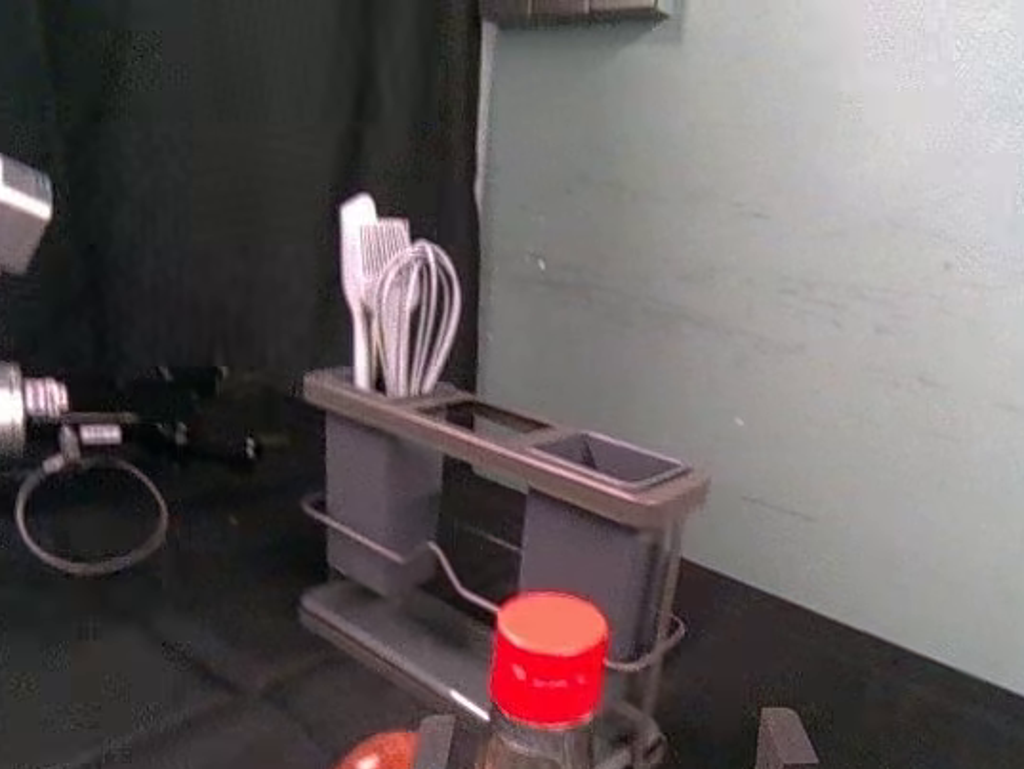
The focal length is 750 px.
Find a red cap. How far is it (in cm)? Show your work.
Pixel: (552, 638)
Opposite edges: (541, 726), (557, 593)
Span in the image = sqrt((557 - 541)^2 + (726 - 593)^2) = 134 px
Actual span: about 3.6 cm
Depth = focal length * actual span / span in the image = 750 * 3.6 / 134 = 20.1 cm
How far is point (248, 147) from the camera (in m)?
0.89
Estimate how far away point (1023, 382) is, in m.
0.71
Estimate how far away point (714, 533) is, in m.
0.95
